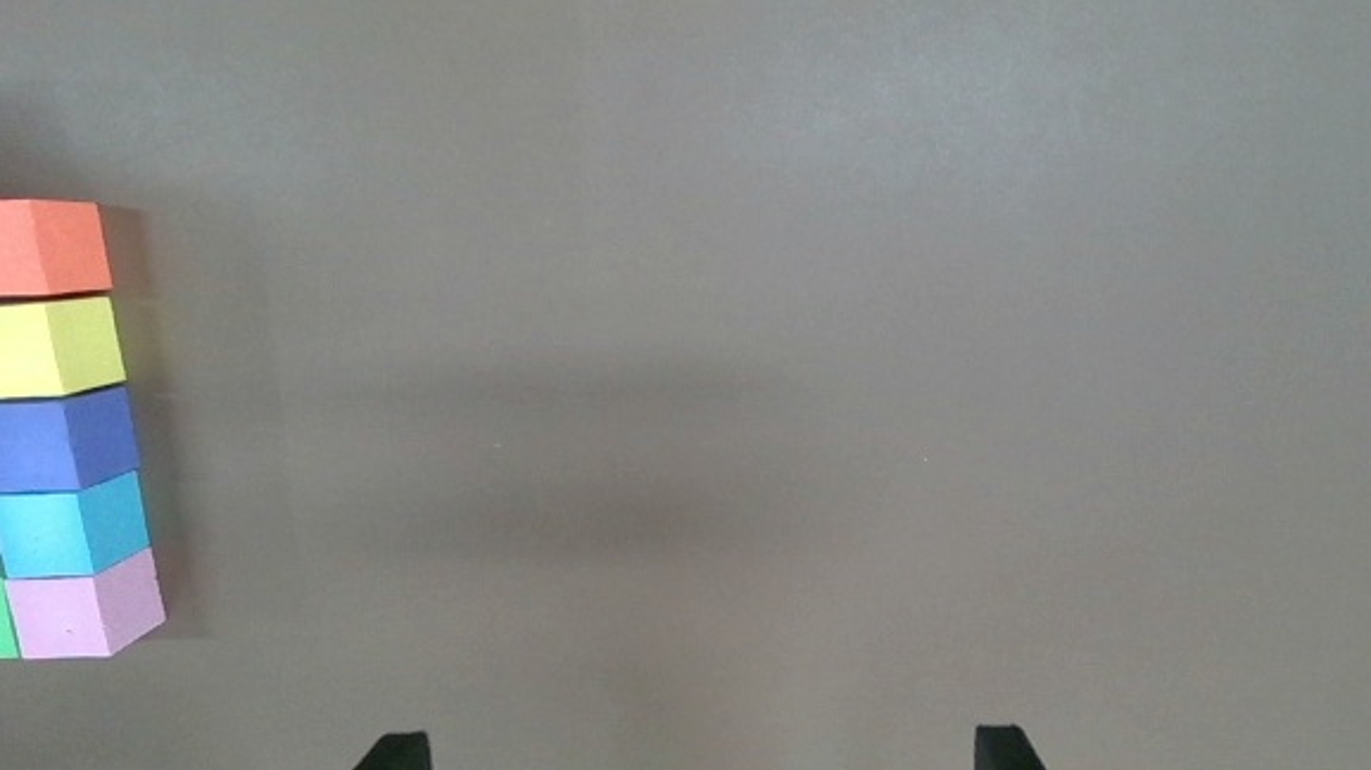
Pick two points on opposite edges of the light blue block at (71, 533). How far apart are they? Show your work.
Real span ≈ 5.6 cm
Edges: (65, 494), (79, 573)
Span in the image = √((79 - 65)² + (573 - 494)²) = 80 px
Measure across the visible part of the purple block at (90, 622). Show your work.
Real span ≈ 5.6 cm
Edges: (81, 579), (98, 655)
Span in the image = √((98 - 81)² + (655 - 579)²) = 78 px
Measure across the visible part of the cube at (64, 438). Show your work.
Real span ≈ 6.2 cm
Edges: (59, 398), (72, 490)
Span in the image = √((72 - 59)² + (490 - 398)²) = 93 px
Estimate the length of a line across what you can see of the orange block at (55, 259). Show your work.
Real span ≈ 6.1 cm
Edges: (55, 200), (55, 293)
Span in the image = 293 - 200 = 93 px
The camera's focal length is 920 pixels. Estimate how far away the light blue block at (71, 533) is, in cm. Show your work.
Distance from the camera = focal length × real span / span in the image = 920 × 5.6 / 80 = 64.4 cm
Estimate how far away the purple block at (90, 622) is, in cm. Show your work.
Distance from the camera = focal length × real span / span in the image = 920 × 5.6 / 78 = 66.1 cm
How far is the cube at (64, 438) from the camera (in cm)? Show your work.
Distance from the camera = focal length × real span / span in the image = 920 × 6.2 / 93 = 61.3 cm
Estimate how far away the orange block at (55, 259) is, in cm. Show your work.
Distance from the camera = focal length × real span / span in the image = 920 × 6.1 / 93 = 60.3 cm
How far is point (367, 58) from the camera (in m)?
0.609
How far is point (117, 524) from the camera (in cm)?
64.7
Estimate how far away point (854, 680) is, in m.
0.698
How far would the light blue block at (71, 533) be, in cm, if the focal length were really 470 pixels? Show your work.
Distance from the camera = focal length × real span / span in the image = 470 × 5.6 / 80 = 32.9 cm
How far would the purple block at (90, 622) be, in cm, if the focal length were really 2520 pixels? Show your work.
Distance from the camera = focal length × real span / span in the image = 2520 × 5.6 / 78 = 180.9 cm
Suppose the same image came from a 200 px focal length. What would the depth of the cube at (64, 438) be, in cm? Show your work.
Distance from the camera = focal length × real span / span in the image = 200 × 6.2 / 93 = 13.3 cm
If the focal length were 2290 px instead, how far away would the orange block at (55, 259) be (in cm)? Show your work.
Distance from the camera = focal length × real span / span in the image = 2290 × 6.1 / 93 = 150.2 cm
